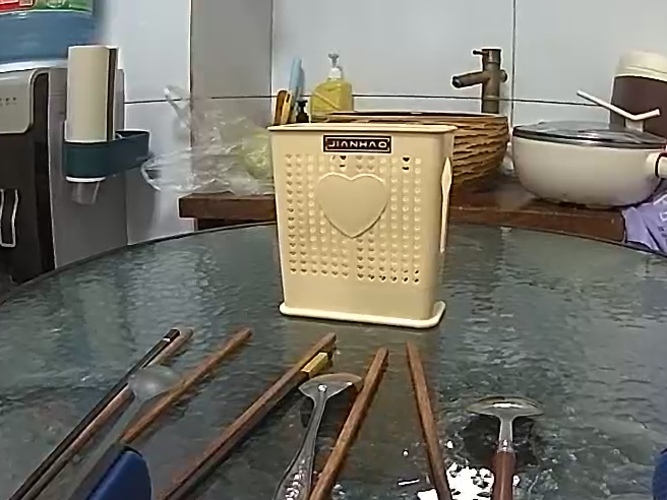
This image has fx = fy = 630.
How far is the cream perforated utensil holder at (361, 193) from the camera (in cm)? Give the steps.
Physical size ≈ 13.5 cm
Edges: (277, 220), (445, 227)
Size in the image = √((445 - 277)² + (227 - 220)²) = 168 px
Depth = focal length × physical size / size in the image = 630 × 13.5 / 168 = 50.6 cm
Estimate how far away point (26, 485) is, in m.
0.256
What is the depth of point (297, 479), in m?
0.283
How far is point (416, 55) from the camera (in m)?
1.423
